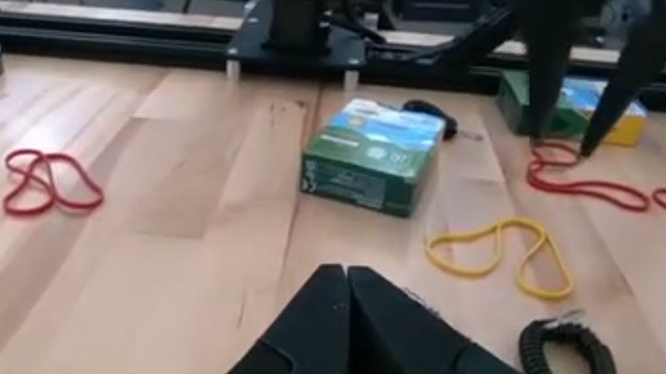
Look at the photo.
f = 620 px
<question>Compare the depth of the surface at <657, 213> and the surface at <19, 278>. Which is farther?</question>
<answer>The surface at <657, 213></answer>
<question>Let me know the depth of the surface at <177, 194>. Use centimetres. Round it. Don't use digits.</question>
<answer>Thirty-eight centimetres</answer>
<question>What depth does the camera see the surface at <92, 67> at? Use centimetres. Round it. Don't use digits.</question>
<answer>Fifty-six centimetres</answer>
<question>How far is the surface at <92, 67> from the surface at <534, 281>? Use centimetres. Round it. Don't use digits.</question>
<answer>Forty-three centimetres</answer>
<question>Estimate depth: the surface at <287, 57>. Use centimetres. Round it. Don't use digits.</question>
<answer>Fifty-five centimetres</answer>
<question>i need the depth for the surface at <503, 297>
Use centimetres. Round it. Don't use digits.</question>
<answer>Thirty-two centimetres</answer>
